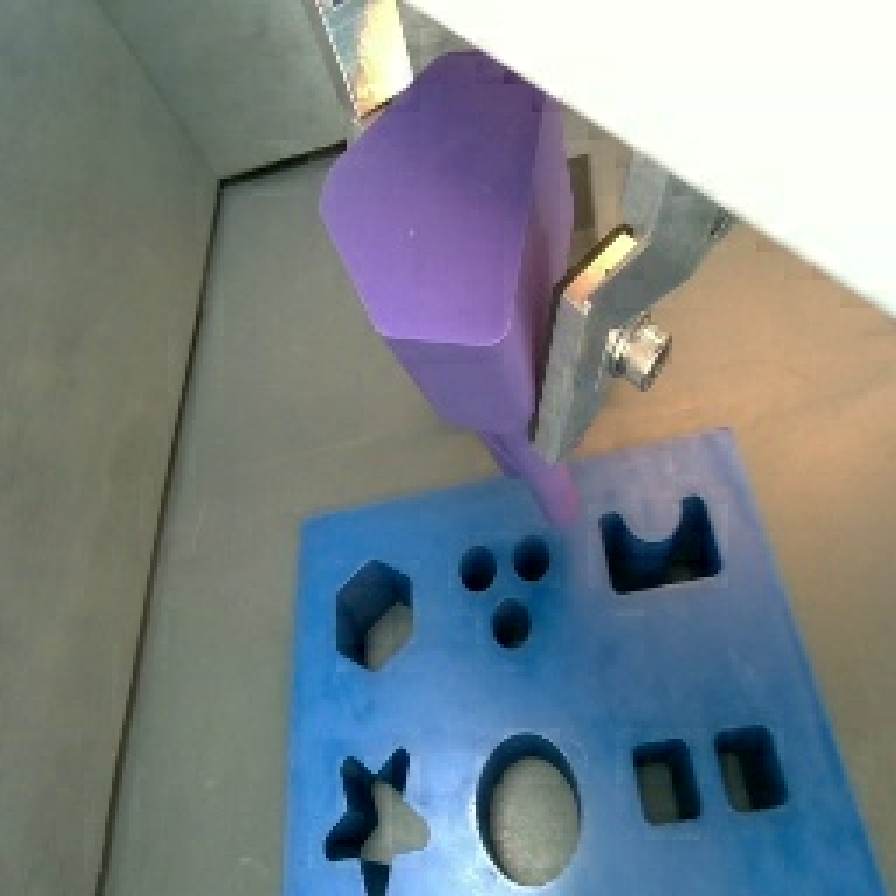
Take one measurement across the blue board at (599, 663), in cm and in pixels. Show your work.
Real span ~ 22.9 cm
Opposite edges: (295, 663), (806, 663)
Span in the image = 806 - 295 = 511 px
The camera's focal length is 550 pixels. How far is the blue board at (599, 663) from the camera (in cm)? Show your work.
Depth = focal length * real span / span in the image = 550 * 22.9 / 511 = 24.6 cm
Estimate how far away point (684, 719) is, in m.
0.23
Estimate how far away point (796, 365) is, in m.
0.34
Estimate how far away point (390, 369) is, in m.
0.40
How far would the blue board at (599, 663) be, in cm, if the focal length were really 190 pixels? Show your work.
Depth = focal length * real span / span in the image = 190 * 22.9 / 511 = 8.5 cm
